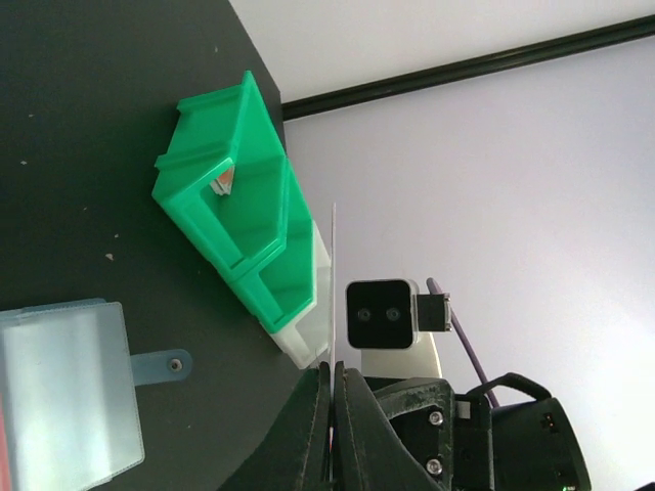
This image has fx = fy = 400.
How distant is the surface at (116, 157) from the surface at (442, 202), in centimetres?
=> 64.5 centimetres
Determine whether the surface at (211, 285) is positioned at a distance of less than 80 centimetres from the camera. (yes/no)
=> yes
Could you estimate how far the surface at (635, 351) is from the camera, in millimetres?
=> 682 millimetres
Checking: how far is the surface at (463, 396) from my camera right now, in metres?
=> 0.220 metres
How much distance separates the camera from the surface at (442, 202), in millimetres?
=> 814 millimetres
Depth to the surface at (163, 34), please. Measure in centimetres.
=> 40.4 centimetres
